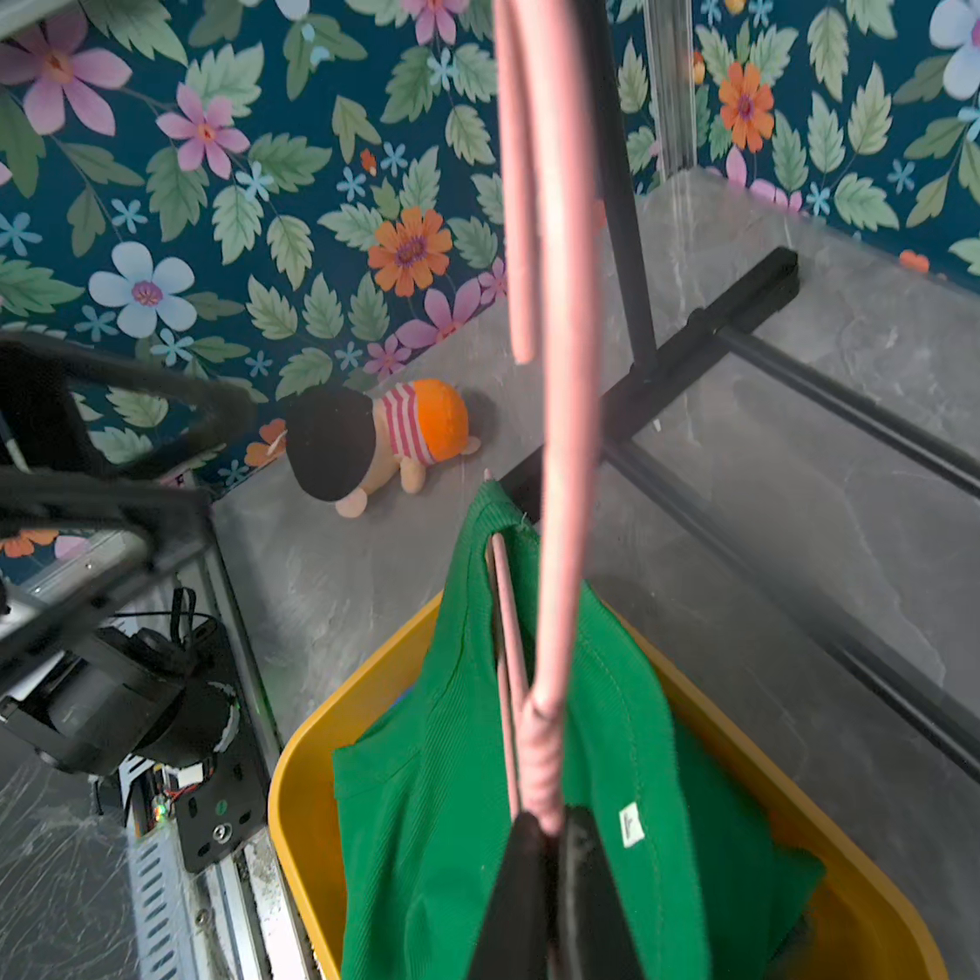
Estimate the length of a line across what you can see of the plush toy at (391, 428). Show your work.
Physical size ≈ 17.2 cm
Edge pixels: (293, 469), (462, 400)
Size in pixels = sqrt((462 - 293)^2 + (469 - 400)^2) = 183 px
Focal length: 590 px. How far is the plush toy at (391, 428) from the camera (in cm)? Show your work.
Distance = focal length * physical size / size in pixels = 590 * 17.2 / 183 = 55.5 cm
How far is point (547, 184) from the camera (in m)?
0.063
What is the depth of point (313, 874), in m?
0.363
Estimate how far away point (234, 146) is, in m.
0.558
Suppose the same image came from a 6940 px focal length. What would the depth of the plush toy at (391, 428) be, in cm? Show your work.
Distance = focal length * physical size / size in pixels = 6940 * 17.2 / 183 = 652.3 cm
